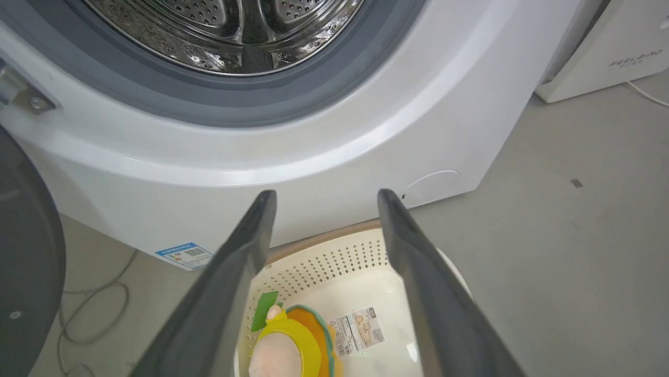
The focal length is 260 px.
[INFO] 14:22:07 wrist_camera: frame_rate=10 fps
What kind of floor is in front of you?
It is a plain, smooth grey floor.
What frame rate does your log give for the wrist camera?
The log gives a frame rate of 10 fps.
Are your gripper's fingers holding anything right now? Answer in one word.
No
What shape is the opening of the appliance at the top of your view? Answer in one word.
Round
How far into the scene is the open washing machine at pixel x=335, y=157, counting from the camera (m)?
The open washing machine at pixel x=335, y=157 has a depth from the camera of 0.344 m.
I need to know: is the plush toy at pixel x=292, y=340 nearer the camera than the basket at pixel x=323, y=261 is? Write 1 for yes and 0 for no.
1
